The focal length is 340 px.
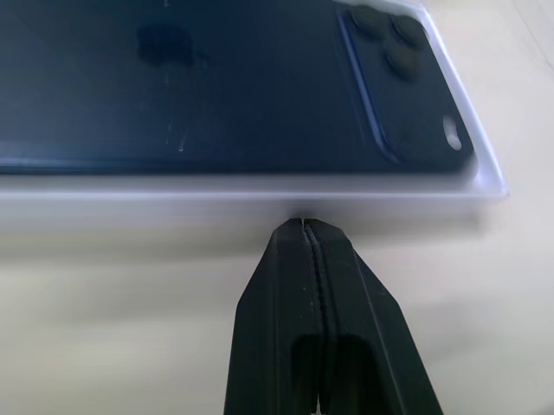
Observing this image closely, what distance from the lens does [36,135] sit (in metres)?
0.074

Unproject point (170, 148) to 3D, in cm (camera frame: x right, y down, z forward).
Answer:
(-2.4, -1.4, 8.0)

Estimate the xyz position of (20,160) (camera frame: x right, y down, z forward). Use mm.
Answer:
(-54, -10, 72)

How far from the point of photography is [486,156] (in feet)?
0.435

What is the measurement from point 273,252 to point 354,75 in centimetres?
7.3

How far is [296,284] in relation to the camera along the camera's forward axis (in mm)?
64

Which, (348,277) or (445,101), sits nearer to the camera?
(348,277)

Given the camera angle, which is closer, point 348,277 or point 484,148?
point 348,277

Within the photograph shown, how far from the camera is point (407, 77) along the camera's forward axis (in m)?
0.122

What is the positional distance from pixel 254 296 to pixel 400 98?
88 mm

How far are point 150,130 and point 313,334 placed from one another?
5.8cm

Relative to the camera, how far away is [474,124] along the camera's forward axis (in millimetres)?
135

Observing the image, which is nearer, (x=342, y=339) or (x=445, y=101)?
(x=342, y=339)

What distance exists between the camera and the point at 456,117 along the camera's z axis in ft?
0.410

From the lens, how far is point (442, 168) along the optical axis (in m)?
0.109

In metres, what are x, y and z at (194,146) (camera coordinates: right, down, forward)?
(-0.019, -0.015, 0.082)

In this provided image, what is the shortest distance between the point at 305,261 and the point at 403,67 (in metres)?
0.090

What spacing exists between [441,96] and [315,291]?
0.335 ft

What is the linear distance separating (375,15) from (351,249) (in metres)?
0.102

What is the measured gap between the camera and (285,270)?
6.7 cm

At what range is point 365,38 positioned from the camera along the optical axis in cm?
12.3
